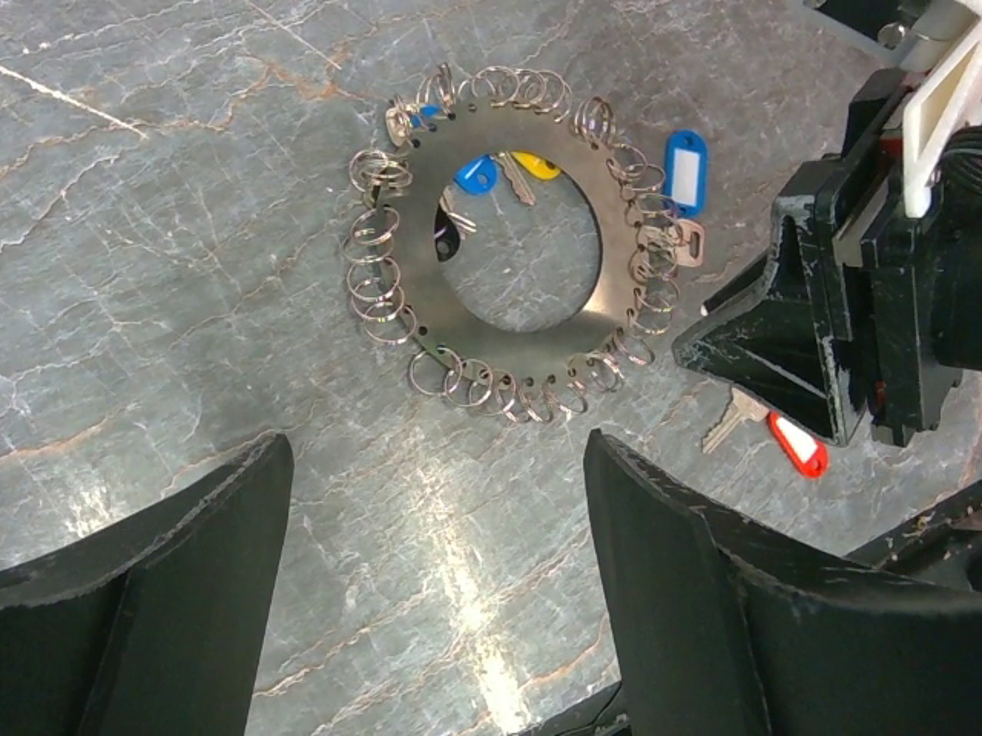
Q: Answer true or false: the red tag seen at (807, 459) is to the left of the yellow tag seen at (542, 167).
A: False
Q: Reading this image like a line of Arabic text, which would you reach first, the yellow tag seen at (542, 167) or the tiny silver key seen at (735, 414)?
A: The tiny silver key
